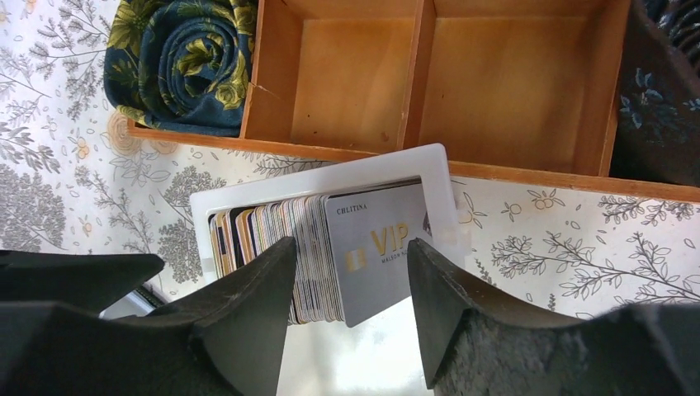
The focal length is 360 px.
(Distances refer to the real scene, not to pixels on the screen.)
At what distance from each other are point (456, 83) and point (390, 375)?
18.2 cm

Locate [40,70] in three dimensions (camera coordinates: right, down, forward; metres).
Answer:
(-0.274, -0.115, 0.309)

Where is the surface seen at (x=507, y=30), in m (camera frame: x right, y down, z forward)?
(0.083, -0.092, 0.190)

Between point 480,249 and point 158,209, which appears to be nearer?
point 480,249

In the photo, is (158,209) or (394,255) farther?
(158,209)

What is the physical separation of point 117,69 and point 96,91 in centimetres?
12.0

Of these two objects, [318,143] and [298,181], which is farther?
[318,143]

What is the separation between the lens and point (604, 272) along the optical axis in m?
0.186

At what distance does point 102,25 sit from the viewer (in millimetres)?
283

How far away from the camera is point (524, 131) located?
191 millimetres

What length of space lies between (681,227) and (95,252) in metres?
0.403

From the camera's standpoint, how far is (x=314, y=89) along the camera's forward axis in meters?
0.226

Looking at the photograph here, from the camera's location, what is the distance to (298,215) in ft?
0.491

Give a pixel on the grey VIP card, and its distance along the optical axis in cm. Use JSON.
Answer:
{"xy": [376, 247], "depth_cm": 15.0}

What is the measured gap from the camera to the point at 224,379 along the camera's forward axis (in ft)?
0.223

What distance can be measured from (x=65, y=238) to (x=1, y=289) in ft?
0.481

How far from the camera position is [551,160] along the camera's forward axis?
7.38 inches

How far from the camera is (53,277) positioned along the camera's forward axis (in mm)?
197
